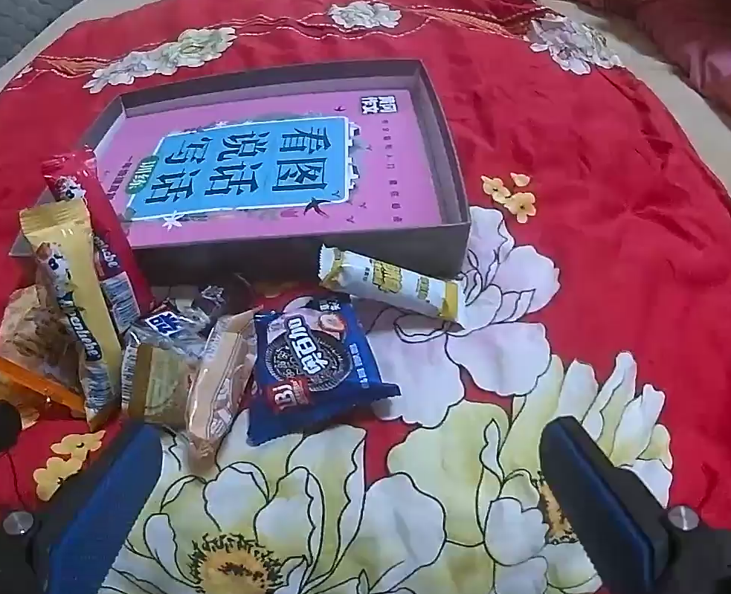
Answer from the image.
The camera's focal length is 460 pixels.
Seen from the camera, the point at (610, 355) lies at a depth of 21.5 centimeters.
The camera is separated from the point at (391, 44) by 45.8 centimeters.
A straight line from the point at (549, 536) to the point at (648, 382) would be 9.8 centimeters long.
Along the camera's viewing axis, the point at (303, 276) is 26.6 centimeters out.
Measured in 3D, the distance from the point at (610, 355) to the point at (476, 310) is 7.9 centimeters.
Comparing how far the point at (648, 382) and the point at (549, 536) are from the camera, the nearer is the point at (549, 536).
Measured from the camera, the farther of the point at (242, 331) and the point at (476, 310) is the point at (476, 310).
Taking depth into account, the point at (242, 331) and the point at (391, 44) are 40.2 centimeters apart.
